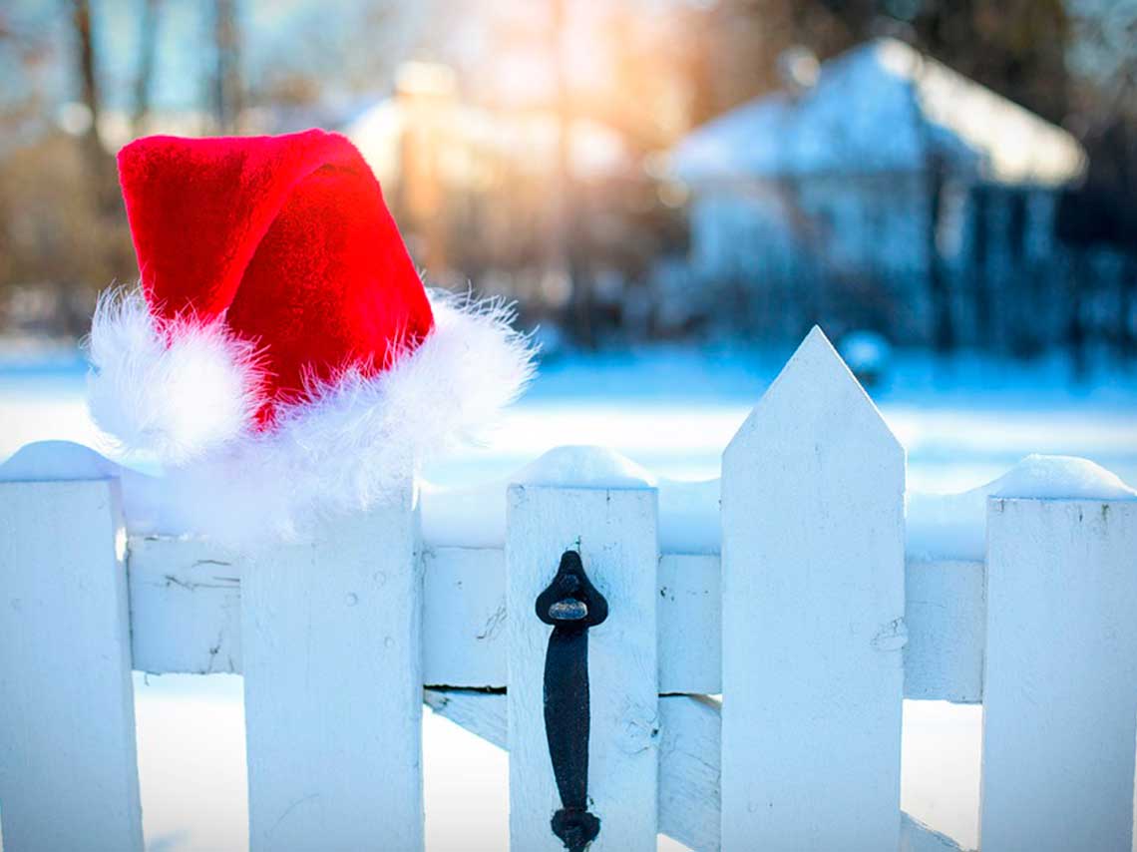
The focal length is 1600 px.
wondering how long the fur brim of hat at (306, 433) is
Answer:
26.0 cm
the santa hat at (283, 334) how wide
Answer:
25.1 cm
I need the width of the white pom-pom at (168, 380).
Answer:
11.0 cm
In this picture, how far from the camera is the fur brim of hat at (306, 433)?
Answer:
97.9 cm
